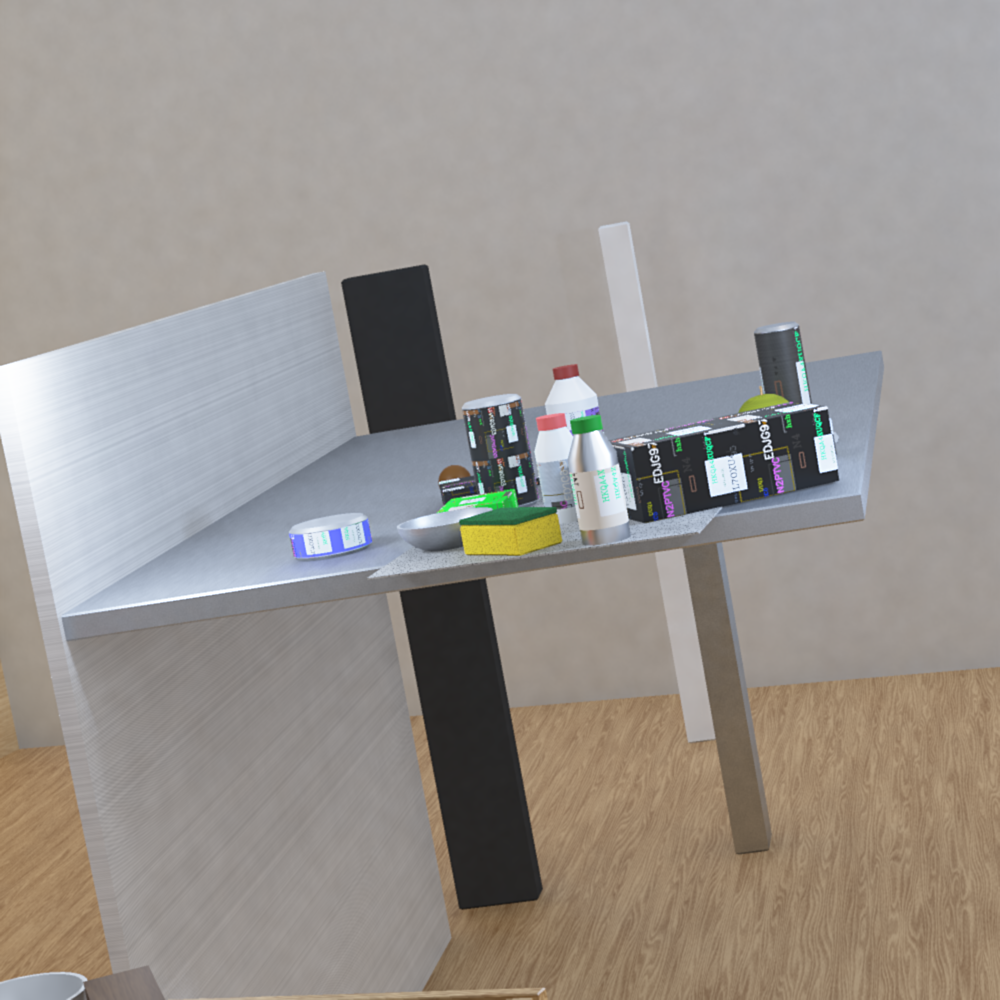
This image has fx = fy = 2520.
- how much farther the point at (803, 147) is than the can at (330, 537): 2.55 m
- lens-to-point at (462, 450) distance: 3.47 m
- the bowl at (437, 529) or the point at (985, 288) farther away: The point at (985, 288)
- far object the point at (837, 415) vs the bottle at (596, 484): The point at (837, 415)
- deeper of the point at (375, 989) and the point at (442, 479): The point at (375, 989)
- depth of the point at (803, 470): 2.52 m
